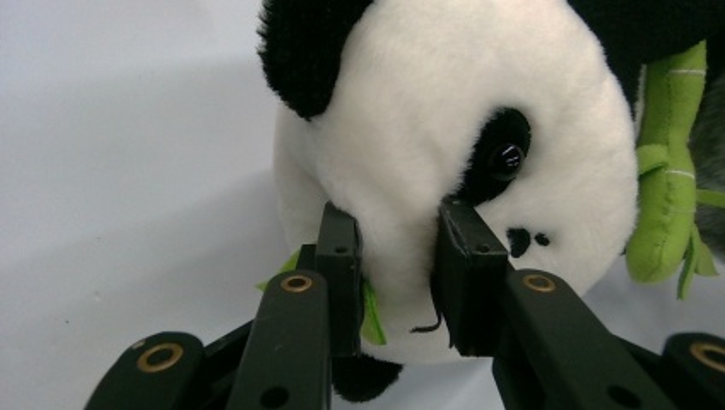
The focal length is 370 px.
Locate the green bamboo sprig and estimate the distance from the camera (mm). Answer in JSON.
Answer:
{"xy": [671, 161], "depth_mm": 137}

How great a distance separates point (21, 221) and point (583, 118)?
0.585ft

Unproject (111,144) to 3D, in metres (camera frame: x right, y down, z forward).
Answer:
(-0.104, -0.025, 0.153)

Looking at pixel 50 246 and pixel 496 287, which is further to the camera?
pixel 50 246

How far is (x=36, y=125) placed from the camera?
0.476ft

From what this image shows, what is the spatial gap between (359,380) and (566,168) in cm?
10.5

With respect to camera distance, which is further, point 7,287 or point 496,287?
point 7,287

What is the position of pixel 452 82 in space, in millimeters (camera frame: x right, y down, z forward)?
(23, -31, 95)

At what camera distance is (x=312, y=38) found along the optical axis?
0.09m

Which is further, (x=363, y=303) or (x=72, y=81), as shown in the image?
(x=72, y=81)

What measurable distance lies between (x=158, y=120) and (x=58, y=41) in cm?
5.6

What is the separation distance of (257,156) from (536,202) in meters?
0.13

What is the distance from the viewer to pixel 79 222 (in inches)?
5.33

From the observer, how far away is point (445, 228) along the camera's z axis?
0.282ft

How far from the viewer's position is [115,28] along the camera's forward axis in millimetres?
180

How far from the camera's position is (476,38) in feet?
0.31

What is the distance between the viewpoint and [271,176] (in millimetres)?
176

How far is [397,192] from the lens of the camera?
88 mm
